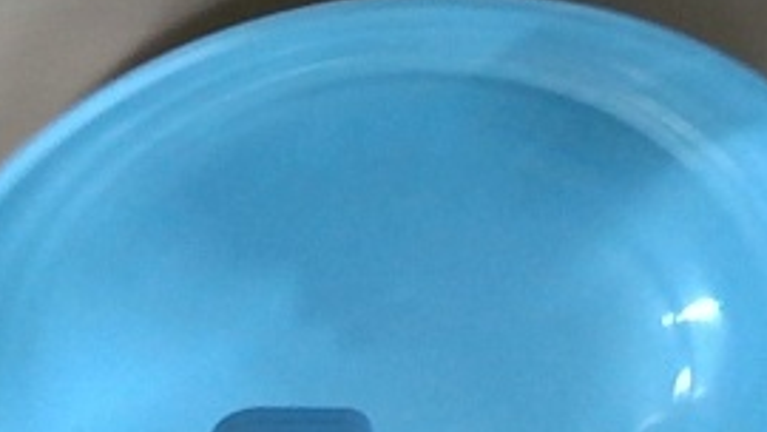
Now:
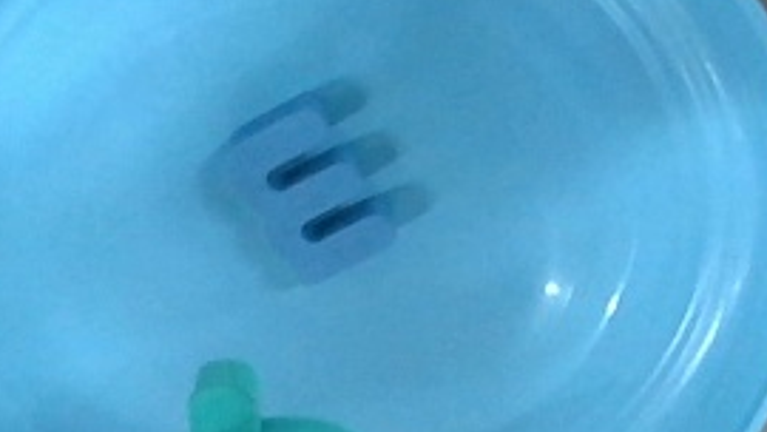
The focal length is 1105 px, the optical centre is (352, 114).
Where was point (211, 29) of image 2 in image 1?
[258, 219]
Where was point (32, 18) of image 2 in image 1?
[80, 244]
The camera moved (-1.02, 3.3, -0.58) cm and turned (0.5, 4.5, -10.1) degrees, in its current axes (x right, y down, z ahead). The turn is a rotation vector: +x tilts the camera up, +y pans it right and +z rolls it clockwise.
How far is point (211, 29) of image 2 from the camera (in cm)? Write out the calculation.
In image 1: (258, 219)
Lens distortion: small
Without the rotation = (258, 219) rotated by (-0.5, -4.5, 10.1) degrees = (152, 204)
Disparity in y = 204 - 29 = 175 px
Pixels from centre = 204 - 114 = 90 px
Depth = (focal length × move down - pixels from centre × move ahead) / disparity = (1105 × 3.3 - 90 × (-0.58)) / 175 = (3646.5 - (-52.2)) / 175 = 3698.7 / 175 = 21.1 cm
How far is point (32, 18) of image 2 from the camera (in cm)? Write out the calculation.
In image 1: (80, 244)
Lens distortion: small
Without the rotation = (80, 244) rotated by (-0.5, -4.5, 10.1) degrees = (-34, 198)
Disparity in y = 198 - 18 = 180 px
Pixels from centre = 198 - 114 = 84 px
Depth = (focal length × move down - pixels from centre × move ahead) / disparity = (1105 × 3.3 - 84 × (-0.58)) / 180 = (3646.5 - (-48.72)) / 180 = 3695.22 / 180 = 20.5 cm
